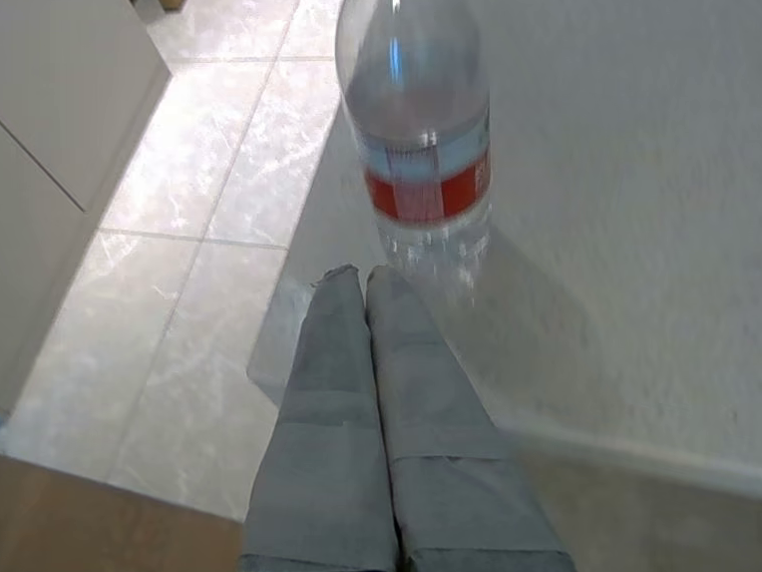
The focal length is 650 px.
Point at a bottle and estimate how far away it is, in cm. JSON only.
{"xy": [410, 49], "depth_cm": 26.0}
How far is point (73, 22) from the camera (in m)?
1.698
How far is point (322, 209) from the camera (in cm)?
44.6
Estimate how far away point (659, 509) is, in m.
1.104
